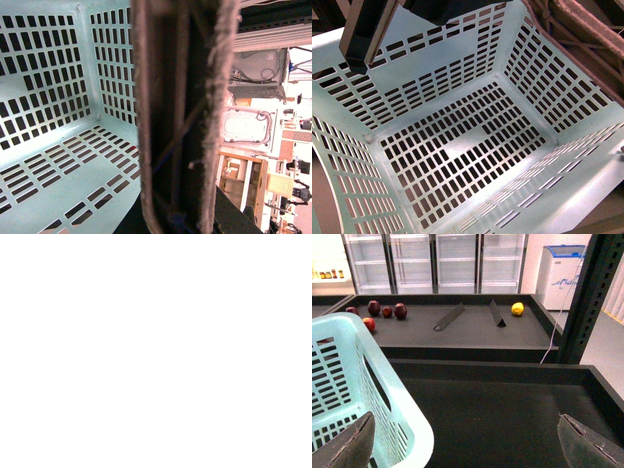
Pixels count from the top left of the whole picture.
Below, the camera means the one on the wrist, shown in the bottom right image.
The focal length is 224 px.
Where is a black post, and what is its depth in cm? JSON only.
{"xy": [585, 296], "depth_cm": 65.6}
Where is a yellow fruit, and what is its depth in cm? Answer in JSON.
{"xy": [516, 308], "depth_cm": 125.1}
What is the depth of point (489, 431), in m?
0.603
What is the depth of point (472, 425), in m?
0.623
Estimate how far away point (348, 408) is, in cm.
43.4
